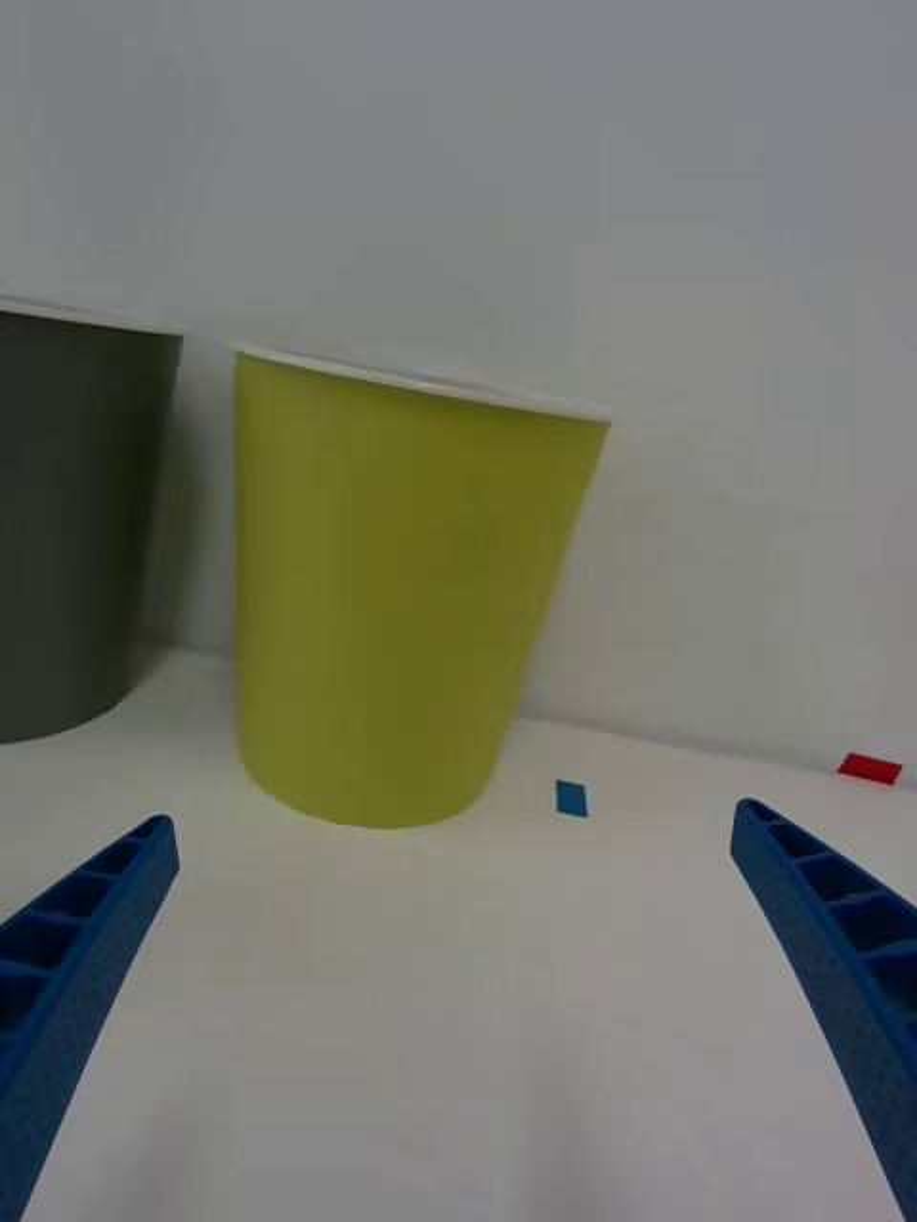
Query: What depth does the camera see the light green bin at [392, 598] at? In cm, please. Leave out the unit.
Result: 34.9
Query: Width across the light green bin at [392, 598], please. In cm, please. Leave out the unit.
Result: 16.4
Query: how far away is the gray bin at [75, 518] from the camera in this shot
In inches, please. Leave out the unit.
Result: 15.1
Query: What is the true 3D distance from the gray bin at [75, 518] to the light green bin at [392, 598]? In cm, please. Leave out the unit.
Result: 17.5
